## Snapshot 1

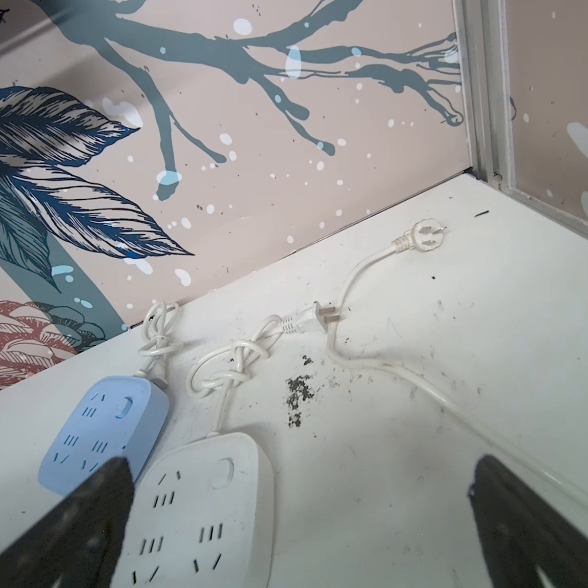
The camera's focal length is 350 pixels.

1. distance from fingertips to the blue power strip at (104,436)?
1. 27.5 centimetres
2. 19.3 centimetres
1. 27.5 centimetres
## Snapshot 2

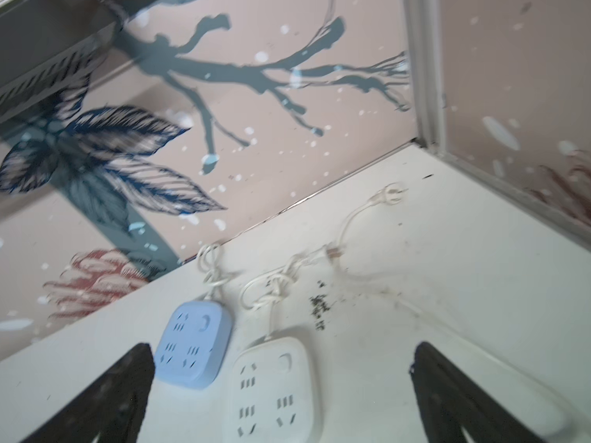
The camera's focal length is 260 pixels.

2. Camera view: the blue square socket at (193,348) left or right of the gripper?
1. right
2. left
2. left
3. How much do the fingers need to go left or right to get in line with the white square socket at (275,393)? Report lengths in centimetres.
0.6 centimetres to the left
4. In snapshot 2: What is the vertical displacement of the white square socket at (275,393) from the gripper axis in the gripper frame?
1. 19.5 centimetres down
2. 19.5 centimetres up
1. 19.5 centimetres down
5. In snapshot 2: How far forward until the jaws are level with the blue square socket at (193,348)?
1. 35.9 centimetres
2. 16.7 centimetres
2. 16.7 centimetres
